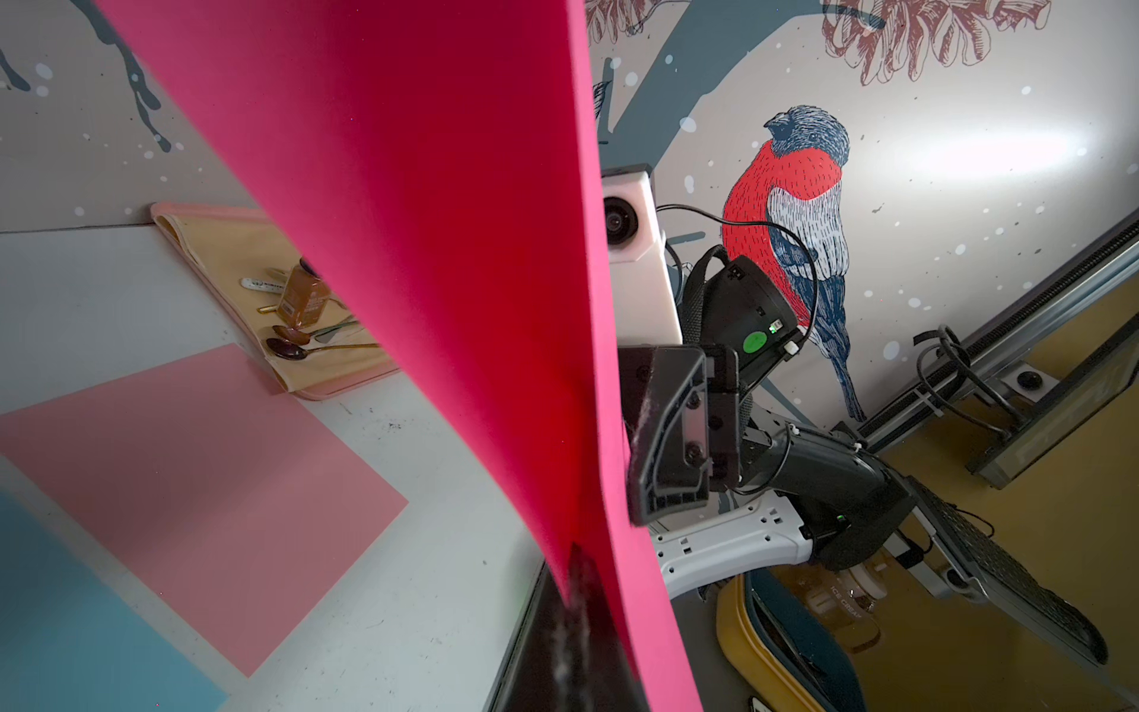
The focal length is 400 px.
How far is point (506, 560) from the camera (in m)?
0.54
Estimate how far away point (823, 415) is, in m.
0.66
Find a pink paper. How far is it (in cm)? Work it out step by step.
Position in the image: (187, 461)
Opposite edges: (102, 384), (328, 590)
Size in pixels = √((328 − 102)² + (590 − 384)²) = 306 px
Real size ≈ 29.5 cm
Distance = focal length × real size ÷ size in pixels = 400 × 29.5 ÷ 306 = 38.6 cm
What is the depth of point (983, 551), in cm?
51.6
